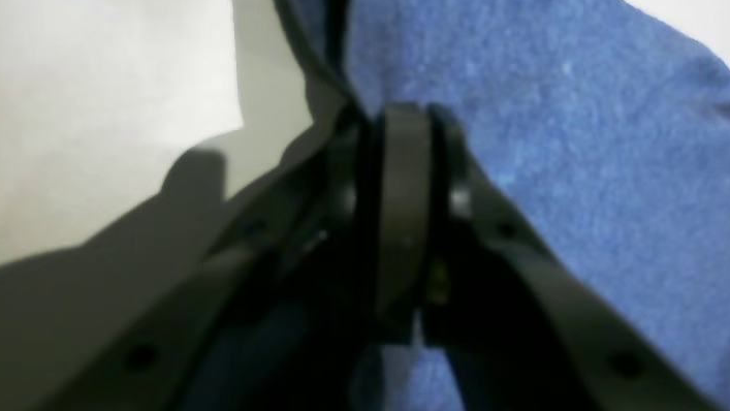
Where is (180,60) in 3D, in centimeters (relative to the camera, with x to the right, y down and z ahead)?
(-4.0, -3.2, 12.2)

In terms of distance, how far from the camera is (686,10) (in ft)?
0.82

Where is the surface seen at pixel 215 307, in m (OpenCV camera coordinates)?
(-0.019, 0.013, 0.072)

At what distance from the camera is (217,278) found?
0.255 ft

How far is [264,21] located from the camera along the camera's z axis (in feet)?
0.42

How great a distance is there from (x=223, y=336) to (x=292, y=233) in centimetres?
2.5

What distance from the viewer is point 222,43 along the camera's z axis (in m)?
0.13

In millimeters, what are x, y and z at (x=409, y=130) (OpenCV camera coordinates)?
(8, -14, 104)

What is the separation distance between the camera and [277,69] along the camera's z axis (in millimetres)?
133

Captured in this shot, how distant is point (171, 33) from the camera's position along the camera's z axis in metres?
0.12

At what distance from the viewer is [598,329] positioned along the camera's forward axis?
67mm

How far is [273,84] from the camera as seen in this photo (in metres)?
0.13

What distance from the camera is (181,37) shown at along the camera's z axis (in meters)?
0.12
